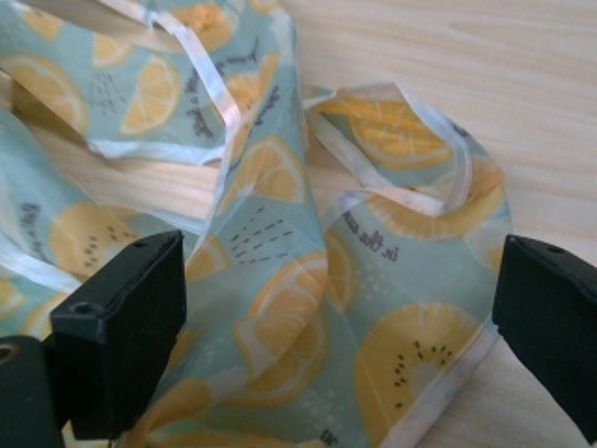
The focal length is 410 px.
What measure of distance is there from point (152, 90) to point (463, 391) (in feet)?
0.51

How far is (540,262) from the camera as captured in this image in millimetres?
76

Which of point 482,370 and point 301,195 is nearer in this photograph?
point 301,195

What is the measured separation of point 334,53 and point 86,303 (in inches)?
6.01

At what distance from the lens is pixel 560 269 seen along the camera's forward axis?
0.07 m

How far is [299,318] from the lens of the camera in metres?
0.09

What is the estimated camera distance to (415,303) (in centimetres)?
9.7

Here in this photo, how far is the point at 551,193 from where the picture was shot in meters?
0.14

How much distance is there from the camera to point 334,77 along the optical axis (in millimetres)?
173

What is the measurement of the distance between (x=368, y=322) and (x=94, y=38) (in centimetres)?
15.3

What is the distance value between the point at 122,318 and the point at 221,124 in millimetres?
109

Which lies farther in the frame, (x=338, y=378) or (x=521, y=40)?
(x=521, y=40)

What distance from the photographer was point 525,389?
11.7 centimetres

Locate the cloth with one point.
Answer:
(325, 280)

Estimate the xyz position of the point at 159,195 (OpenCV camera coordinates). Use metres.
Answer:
(-0.055, -0.011, 0.161)

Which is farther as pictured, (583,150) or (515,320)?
(583,150)

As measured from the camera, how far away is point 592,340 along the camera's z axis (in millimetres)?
65

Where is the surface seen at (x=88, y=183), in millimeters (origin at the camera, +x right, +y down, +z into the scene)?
(-87, -17, 168)
